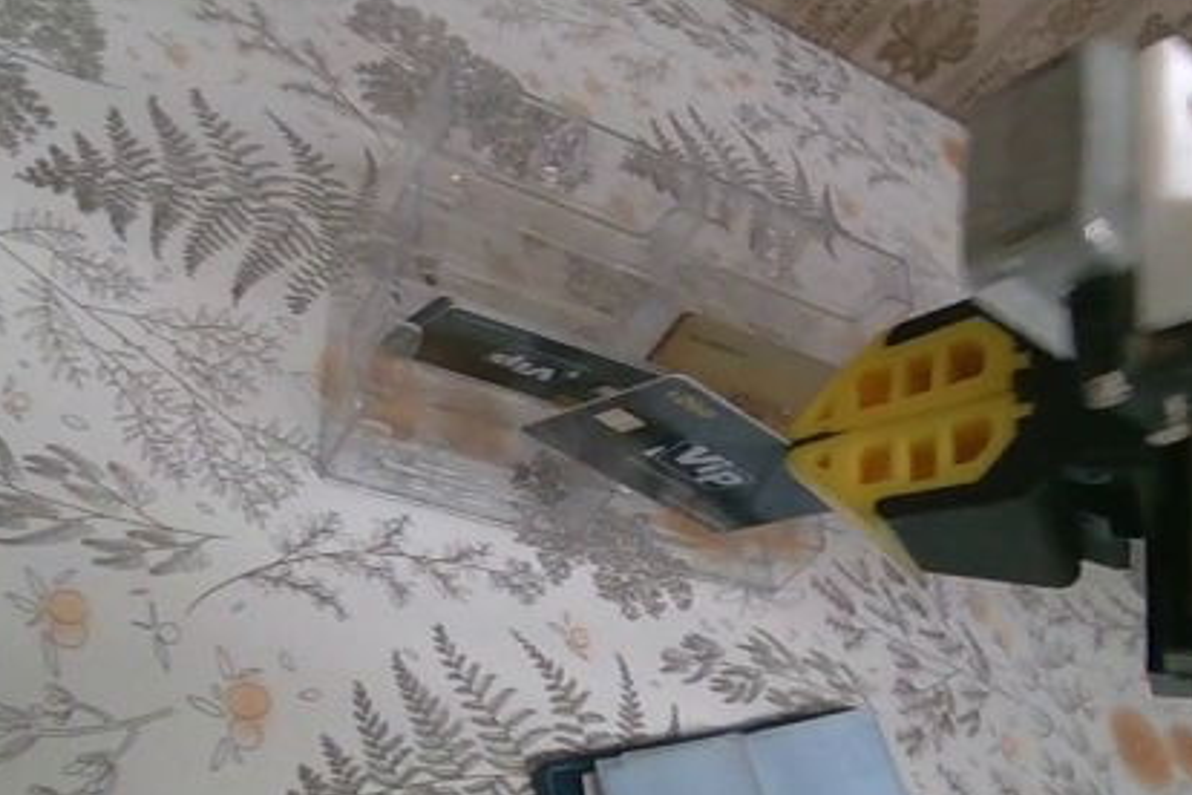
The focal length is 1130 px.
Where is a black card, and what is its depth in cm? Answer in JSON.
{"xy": [453, 335], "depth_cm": 35.1}
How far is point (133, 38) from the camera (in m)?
0.429
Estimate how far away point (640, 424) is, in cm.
35.8
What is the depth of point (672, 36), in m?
0.630
